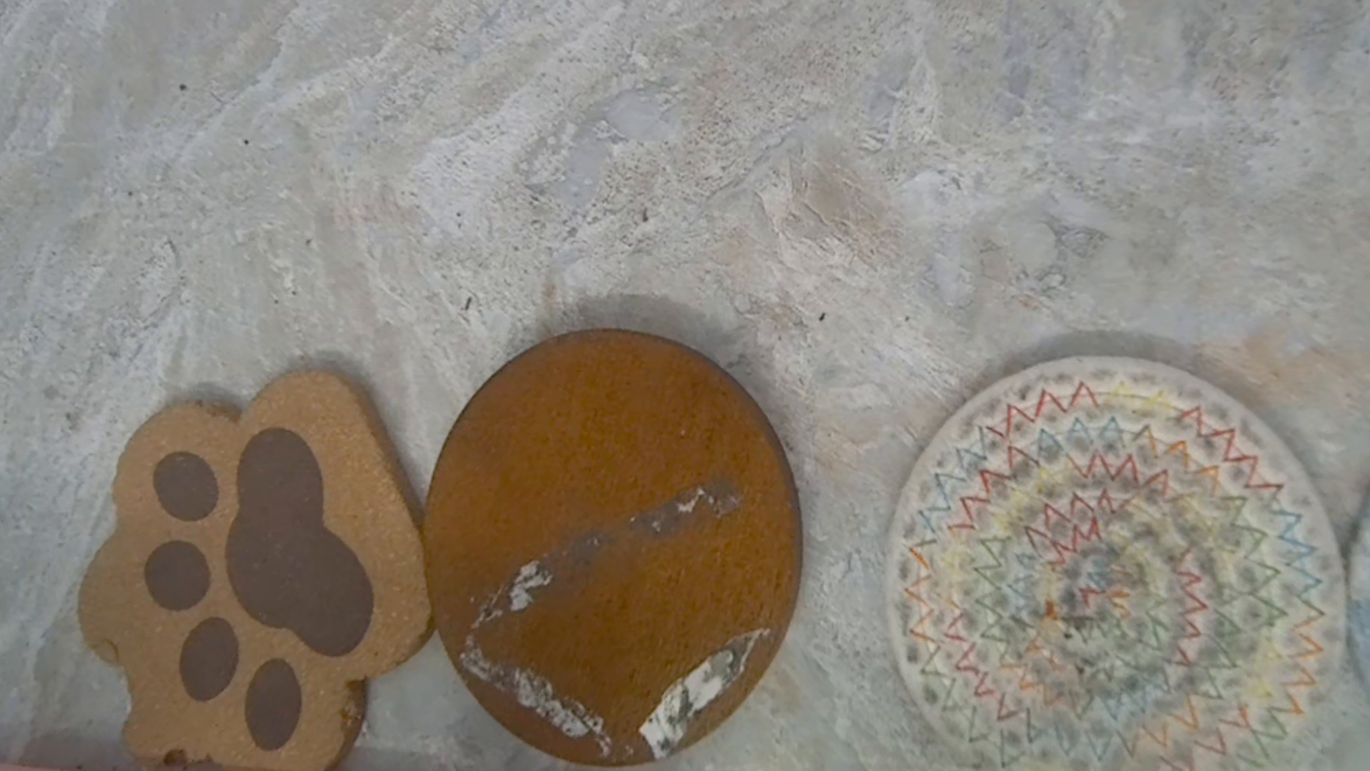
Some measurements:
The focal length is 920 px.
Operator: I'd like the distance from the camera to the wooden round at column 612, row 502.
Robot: Roughly 10.2 inches.
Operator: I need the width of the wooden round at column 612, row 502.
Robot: Just about 4.3 inches.
